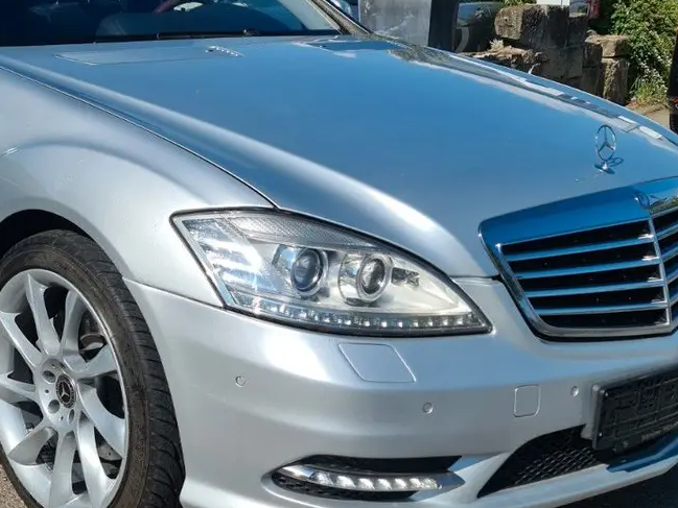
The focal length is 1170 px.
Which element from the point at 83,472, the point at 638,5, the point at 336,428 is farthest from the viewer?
the point at 638,5

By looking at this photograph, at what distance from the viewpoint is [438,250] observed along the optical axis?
254cm

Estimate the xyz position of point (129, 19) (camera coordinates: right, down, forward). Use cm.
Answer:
(-67, -76, 372)

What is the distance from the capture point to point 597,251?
2.79 m

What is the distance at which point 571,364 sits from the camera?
2649 mm

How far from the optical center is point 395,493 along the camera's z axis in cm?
255

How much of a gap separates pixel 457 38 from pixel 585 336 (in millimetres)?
6712

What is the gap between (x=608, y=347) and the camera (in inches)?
108

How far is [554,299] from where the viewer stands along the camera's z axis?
2.68 m

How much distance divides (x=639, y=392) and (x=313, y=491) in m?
0.82

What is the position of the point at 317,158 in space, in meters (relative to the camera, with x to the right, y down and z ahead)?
(-0.05, -0.22, 2.70)

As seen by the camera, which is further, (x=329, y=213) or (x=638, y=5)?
(x=638, y=5)

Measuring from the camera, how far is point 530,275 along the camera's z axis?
2.65 metres

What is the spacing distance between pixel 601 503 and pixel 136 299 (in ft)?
5.14

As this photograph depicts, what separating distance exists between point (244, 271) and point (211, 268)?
7cm

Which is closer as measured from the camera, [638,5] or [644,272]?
[644,272]

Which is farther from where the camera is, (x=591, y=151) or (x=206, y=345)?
(x=591, y=151)

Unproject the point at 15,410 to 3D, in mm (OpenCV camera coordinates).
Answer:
(-871, 424, 3070)

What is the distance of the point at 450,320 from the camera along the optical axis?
8.23 feet

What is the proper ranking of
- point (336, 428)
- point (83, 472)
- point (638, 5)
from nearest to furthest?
point (336, 428) < point (83, 472) < point (638, 5)

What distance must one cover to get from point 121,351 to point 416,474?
2.30ft

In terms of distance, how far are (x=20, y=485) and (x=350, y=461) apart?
1023mm

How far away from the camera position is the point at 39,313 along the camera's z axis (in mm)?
2878
